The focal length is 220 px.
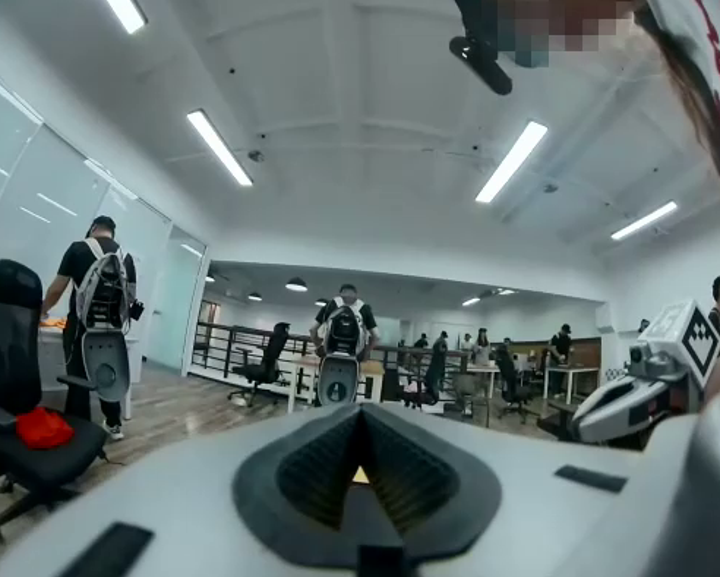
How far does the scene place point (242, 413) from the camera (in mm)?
2065

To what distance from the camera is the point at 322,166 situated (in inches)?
125.05

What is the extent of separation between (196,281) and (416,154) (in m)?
3.881

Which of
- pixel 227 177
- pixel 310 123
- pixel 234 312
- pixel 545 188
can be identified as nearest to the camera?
pixel 545 188

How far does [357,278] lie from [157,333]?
3955mm

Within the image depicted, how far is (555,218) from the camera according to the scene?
10.666 feet

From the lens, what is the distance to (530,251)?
3.396m

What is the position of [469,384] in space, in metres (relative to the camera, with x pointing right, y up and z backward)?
(1.565, -1.361, -2.819)

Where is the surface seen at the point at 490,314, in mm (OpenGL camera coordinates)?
(3299, -625, -5086)

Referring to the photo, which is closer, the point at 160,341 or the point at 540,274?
the point at 160,341

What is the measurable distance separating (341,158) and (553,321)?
677.6 cm

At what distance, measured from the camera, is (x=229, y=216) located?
3.603 metres

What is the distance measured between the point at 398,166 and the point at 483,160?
130.2 cm

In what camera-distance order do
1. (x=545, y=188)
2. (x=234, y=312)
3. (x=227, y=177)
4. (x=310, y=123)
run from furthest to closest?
1. (x=234, y=312)
2. (x=227, y=177)
3. (x=310, y=123)
4. (x=545, y=188)

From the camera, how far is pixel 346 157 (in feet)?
9.807

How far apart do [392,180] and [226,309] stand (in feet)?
15.022

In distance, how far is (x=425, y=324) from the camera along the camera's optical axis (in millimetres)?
4803

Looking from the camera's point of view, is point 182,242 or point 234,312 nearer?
point 182,242

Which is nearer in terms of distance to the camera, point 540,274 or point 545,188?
point 545,188

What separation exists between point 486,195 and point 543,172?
1.305m

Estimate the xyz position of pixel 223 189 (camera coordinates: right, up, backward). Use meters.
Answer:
(-2.432, 1.793, -3.402)

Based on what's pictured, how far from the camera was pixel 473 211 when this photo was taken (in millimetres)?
3588

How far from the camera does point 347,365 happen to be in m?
1.712
